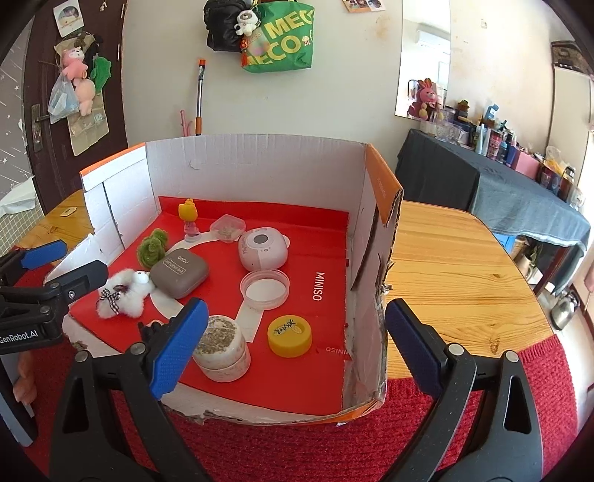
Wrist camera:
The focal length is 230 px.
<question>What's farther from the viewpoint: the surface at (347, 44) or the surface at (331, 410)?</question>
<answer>The surface at (347, 44) is the more distant one.</answer>
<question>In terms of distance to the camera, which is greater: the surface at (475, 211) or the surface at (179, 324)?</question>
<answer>The surface at (475, 211).</answer>
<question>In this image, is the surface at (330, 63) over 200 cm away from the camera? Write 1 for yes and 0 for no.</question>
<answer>0</answer>
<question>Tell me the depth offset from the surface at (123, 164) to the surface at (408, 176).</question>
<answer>It's 86.1 cm deeper.</answer>
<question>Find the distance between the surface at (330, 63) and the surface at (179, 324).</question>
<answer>About 127.4 cm apart.</answer>
